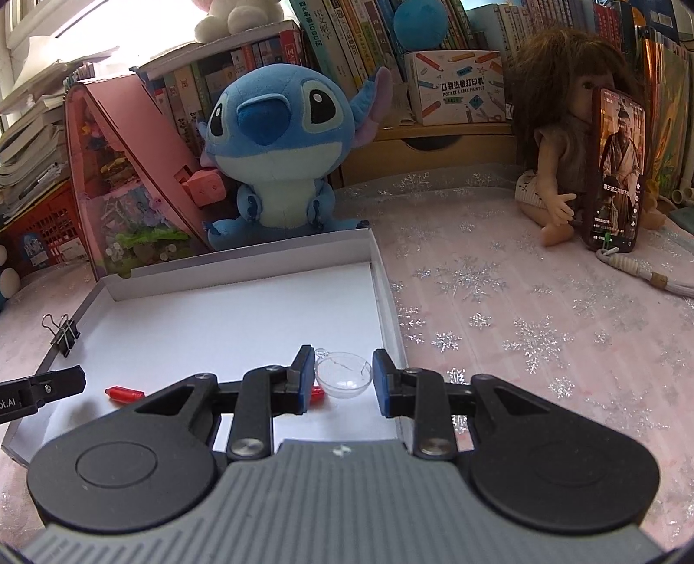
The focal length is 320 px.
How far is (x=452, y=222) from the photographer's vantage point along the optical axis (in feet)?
1.047

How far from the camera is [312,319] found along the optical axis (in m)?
0.239

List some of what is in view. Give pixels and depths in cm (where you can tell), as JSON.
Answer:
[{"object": "clear dome", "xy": [343, 372]}, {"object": "white tray", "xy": [243, 265], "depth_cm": 28.4}]

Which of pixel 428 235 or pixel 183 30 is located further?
pixel 183 30

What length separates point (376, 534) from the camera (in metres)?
0.036

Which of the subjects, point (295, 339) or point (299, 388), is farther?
point (295, 339)

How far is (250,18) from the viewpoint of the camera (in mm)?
303

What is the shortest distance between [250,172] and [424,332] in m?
0.201

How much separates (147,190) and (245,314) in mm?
171

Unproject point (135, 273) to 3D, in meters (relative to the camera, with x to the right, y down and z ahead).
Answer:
(-0.218, -0.003, 0.290)

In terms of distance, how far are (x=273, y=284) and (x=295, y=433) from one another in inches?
5.67

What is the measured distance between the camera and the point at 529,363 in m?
0.176

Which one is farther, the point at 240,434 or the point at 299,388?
the point at 299,388

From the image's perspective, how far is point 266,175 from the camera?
27.5 centimetres

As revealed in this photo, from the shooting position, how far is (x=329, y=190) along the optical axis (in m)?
0.307

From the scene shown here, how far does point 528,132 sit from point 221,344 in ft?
1.243

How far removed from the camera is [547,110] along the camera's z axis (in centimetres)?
25.8

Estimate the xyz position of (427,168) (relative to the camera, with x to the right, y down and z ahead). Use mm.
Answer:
(103, -131, 371)
